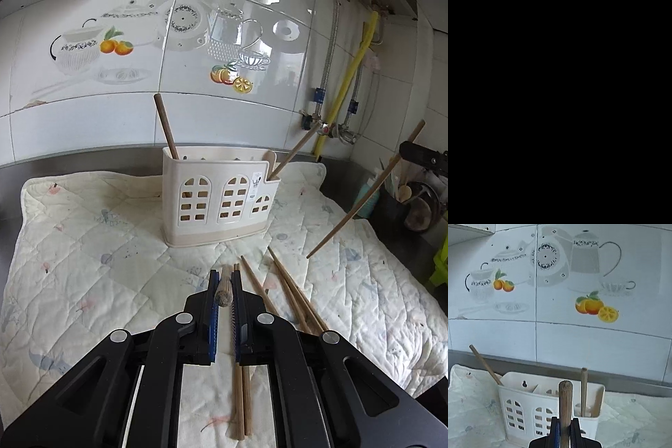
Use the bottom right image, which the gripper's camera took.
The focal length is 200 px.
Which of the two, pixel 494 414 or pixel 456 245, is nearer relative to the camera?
pixel 494 414

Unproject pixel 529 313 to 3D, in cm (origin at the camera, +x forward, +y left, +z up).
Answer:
(50.4, 7.8, 5.9)

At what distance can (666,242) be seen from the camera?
36.2 centimetres

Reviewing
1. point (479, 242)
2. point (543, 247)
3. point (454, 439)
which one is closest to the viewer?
point (454, 439)

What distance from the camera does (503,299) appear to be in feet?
1.696

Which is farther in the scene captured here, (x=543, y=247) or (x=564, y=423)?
(x=543, y=247)

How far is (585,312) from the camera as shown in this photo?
46.0cm

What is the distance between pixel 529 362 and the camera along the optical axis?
527 millimetres

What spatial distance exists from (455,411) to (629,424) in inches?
18.32

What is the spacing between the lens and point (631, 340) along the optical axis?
1.450 ft

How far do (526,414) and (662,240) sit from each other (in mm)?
460

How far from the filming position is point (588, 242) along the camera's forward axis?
41.7 cm

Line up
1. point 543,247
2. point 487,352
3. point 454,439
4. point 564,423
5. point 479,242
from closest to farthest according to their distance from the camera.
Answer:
point 564,423 < point 454,439 < point 543,247 < point 479,242 < point 487,352

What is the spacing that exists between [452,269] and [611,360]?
1.791 ft

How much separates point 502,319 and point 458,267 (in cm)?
23.5

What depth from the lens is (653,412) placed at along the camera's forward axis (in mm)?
420

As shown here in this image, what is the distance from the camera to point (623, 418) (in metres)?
0.445

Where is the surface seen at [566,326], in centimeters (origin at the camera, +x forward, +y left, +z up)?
(48.4, -1.4, 2.4)

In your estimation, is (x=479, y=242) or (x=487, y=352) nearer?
(x=479, y=242)

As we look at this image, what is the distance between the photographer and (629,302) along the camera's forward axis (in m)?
0.423

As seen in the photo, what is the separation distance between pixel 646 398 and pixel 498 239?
1.806 feet

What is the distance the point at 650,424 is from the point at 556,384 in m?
0.265

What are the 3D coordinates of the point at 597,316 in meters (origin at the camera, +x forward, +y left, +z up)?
(0.454, -0.086, 0.046)
